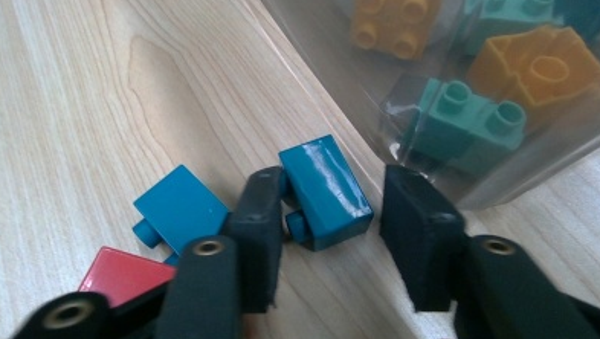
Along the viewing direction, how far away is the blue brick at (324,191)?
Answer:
10 centimetres.
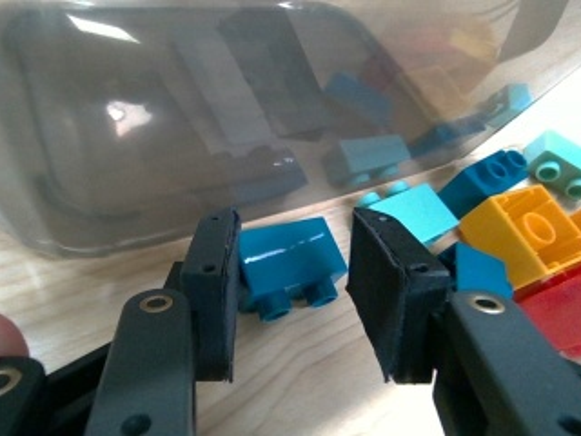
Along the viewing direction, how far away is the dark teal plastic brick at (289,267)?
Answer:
12 centimetres.
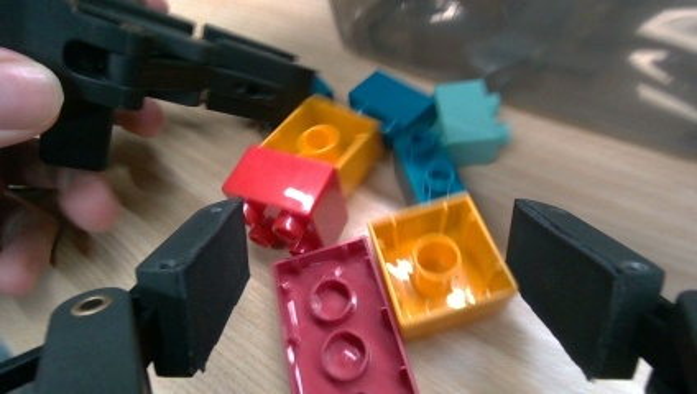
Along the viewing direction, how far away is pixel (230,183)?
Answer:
11 centimetres.
